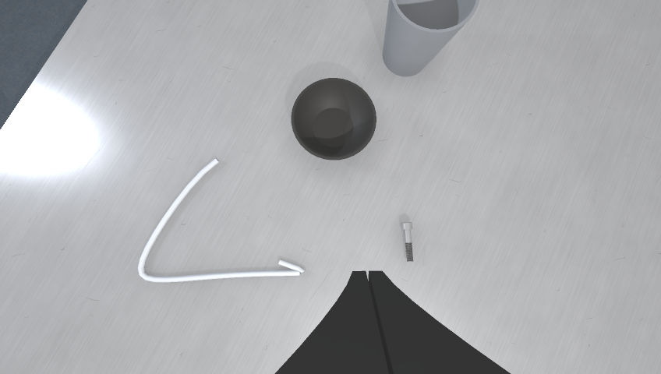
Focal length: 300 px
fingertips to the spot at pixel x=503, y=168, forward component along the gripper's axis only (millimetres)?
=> 269
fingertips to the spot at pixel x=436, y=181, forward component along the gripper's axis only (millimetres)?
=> 262
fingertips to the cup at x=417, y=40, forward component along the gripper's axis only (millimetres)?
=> 226
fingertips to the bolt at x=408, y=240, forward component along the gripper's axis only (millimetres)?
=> 227
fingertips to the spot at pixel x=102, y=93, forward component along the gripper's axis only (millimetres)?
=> 294
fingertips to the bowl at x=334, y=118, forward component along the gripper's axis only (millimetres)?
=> 283
